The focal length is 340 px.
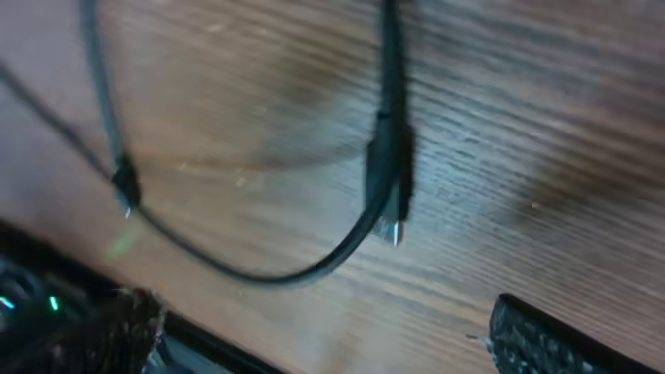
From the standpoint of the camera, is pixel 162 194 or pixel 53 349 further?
pixel 162 194

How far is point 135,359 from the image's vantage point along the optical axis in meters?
0.085

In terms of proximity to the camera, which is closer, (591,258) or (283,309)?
(591,258)

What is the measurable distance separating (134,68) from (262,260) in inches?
4.29

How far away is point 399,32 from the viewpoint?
0.282 ft

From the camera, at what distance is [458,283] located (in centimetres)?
13.4

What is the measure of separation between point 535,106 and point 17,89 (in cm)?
23.6

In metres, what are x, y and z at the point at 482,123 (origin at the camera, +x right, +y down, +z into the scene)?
(0.042, -0.017, 0.092)

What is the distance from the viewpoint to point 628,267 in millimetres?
101

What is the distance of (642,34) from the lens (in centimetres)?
6.8

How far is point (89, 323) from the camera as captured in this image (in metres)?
0.071

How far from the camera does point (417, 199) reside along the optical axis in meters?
0.117

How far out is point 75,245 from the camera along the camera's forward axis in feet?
0.974

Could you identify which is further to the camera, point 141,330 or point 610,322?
point 610,322

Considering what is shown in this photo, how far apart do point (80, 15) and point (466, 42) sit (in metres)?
0.137

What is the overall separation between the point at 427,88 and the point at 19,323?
37.1cm

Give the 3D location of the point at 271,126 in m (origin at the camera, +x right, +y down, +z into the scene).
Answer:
(-0.021, -0.021, 0.122)
